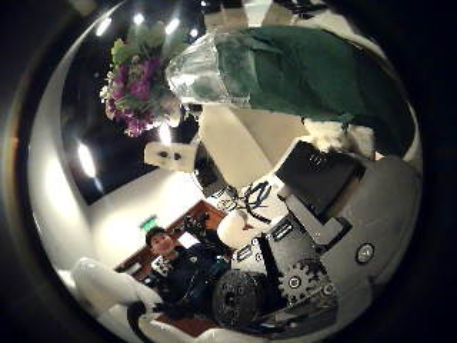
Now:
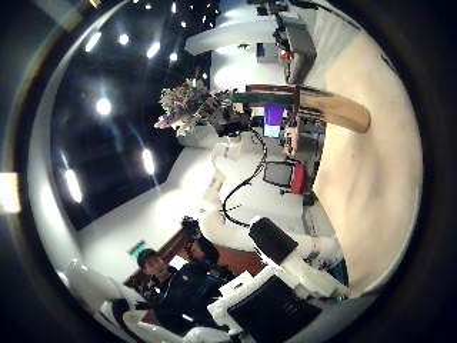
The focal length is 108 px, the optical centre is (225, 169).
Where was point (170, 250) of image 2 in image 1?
[178, 229]
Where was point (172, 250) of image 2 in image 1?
[180, 229]
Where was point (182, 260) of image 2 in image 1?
[192, 239]
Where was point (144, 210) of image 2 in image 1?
[158, 185]
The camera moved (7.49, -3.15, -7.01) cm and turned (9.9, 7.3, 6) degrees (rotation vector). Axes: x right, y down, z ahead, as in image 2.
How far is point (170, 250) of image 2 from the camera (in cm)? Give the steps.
Same point in image 1: (178, 229)
Lens distortion: too large to triangulate
Depth by eye ~ 121.0 cm
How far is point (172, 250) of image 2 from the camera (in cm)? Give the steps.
Same point in image 1: (180, 229)
Lens distortion: too large to triangulate
Depth by eye ~ 122.6 cm
